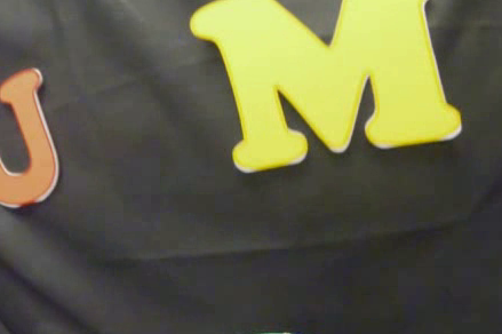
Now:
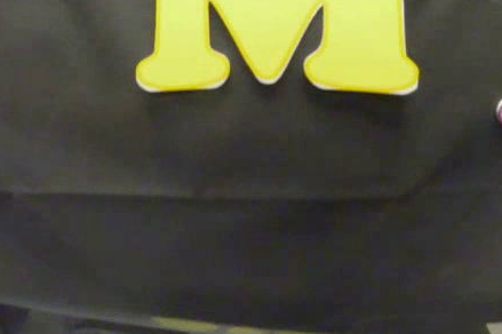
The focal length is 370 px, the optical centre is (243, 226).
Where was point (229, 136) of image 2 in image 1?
[319, 196]
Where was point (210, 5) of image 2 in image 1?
[279, 92]
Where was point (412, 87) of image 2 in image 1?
[457, 130]
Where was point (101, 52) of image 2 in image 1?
[193, 136]
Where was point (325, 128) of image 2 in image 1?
[392, 175]
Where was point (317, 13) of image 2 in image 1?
[366, 83]
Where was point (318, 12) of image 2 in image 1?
[367, 82]
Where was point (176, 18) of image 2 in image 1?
[254, 108]
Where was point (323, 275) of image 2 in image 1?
[412, 292]
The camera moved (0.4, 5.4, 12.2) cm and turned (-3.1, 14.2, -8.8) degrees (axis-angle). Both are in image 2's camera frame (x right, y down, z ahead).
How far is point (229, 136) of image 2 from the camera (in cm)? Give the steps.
In image 1: (319, 196)
Lens distortion: too large to triangulate
Depth ≈ 46.2 cm
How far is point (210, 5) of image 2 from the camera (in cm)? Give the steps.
In image 1: (279, 92)
Lens distortion: too large to triangulate
Depth ≈ 35.9 cm
